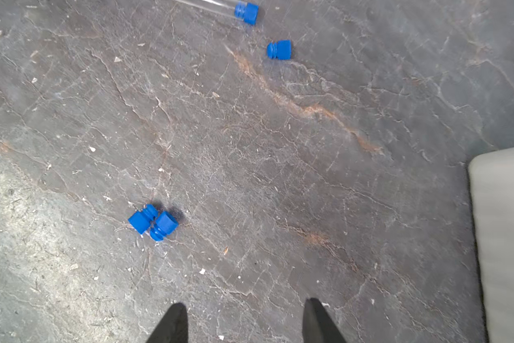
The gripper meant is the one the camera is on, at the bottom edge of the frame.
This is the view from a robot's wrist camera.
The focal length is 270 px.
Operator: how far till the fingertips are even with the blue stopper near (165, 225)
[inches] Format: JSON
Robot: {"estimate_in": 4.5}
Operator: How far to the side of the end effector does the blue stopper near (165, 225) lie? [inches] Format: JSON Count right as positive.
Robot: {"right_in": -2.5}
